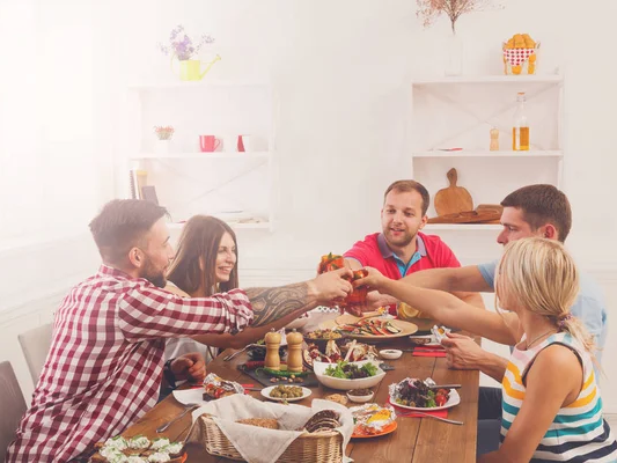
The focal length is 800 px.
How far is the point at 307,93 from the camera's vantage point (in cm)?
424

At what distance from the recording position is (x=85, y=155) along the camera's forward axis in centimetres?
421

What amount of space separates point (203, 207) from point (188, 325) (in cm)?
235

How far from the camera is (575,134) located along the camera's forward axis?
4058mm

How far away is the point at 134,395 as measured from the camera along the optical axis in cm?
216

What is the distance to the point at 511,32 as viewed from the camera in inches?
160

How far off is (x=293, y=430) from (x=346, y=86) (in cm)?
280

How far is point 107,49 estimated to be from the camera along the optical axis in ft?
14.3

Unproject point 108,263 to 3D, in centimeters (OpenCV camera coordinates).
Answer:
(-56, 9, 223)

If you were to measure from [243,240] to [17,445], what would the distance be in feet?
7.85

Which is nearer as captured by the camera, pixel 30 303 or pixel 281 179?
pixel 30 303

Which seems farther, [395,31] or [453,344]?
[395,31]

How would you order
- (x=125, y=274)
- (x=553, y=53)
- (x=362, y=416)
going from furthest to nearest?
(x=553, y=53), (x=125, y=274), (x=362, y=416)

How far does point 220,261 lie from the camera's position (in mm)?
2926

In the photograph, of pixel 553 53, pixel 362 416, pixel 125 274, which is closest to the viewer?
pixel 362 416

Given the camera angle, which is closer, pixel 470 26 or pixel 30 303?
pixel 30 303

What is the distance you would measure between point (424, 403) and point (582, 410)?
0.37 m

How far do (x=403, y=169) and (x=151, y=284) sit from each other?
2.21 metres

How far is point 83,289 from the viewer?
2125 mm

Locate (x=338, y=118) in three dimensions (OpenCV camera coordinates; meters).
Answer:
(0.16, -0.60, 4.23)

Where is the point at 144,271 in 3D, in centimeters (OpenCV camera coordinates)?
(-47, 11, 228)

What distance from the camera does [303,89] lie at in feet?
13.9

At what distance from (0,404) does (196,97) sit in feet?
8.20
